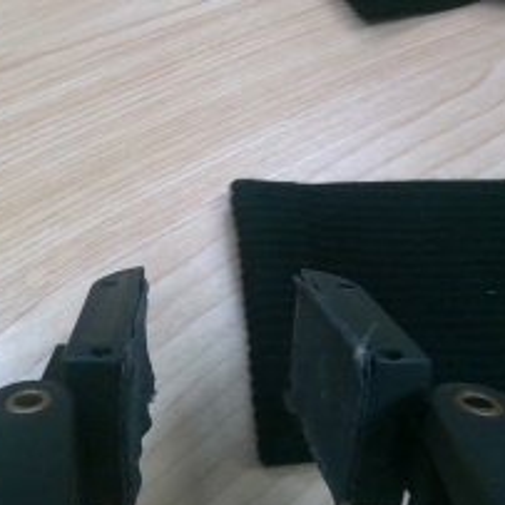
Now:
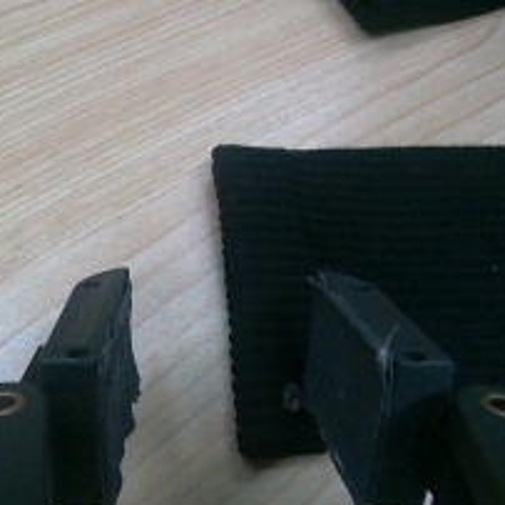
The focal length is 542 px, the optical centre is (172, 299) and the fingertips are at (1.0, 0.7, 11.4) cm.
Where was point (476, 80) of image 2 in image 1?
[471, 119]
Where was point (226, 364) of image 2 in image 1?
[246, 379]
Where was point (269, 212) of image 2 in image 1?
[282, 240]
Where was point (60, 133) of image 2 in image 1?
[89, 167]
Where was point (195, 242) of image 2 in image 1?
[215, 268]
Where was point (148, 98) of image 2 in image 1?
[169, 135]
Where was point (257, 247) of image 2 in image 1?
[273, 272]
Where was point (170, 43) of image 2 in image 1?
[189, 85]
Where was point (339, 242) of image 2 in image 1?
[348, 268]
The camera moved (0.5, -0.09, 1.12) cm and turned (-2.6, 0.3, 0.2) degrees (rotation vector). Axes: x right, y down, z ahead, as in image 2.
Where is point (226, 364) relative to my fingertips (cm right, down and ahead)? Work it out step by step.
Same point in image 1: (246, 379)
Lens distortion: small
Corrected for the turn = (246, 379) rotated by (2.6, -0.3, -0.2) degrees = (243, 354)
Parallax in x = 243 - 226 = 17 px
Pixels from centre = 243 - 172 = 71 px
Depth = (focal length · move right - pixels from centre · move ahead) / parallax = (542 · 0.5 - 71 · 1.12) / 17 = (271 - 79.52) / 17 = 191.48 / 17 = 11.3 cm
Right of the camera = (x - centre x) · depth / focal length = (226 - 172) · 11.3 / 542 = 1.1 cm
Down from the camera = (y - centre y) · depth / focal length = (364 - 299) · 11.3 / 542 = 1.4 cm
From the fingertips = (right, down, depth) - fingertips = (1.1, 1.4, 11.3) - (1.0, 0.7, 11.4) = (0.1, 0.7, -0.1) cm
Between the fingers? yes
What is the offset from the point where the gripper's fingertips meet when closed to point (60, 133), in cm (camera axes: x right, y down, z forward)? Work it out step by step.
Same point in image 1: (89, 167)
Lens distortion: small
Corrected for the turn = (89, 167) rotated by (2.6, -0.3, -0.2) degrees = (85, 141)
Parallax in x = 85 - 60 = 25 px
Pixels from centre = 85 - 172 = -87 px
Depth = (focal length · move right - pixels from centre · move ahead) / parallax = (542 · 0.5 - (-87) · 1.12) / 25 = (271 - (-97.44)) / 25 = 368.44 / 25 = 14.7 cm
Right of the camera = (x - centre x) · depth / focal length = (60 - 172) · 14.7 / 542 = -3.0 cm
Down from the camera = (y - centre y) · depth / focal length = (133 - 299) · 14.7 / 542 = -4.5 cm
From the fingertips = (right, down, depth) - fingertips = (-3.0, -4.5, 14.7) - (1.0, 0.7, 11.4) = (-4.0, -5.2, 3.3) cm
Between the fingers? no
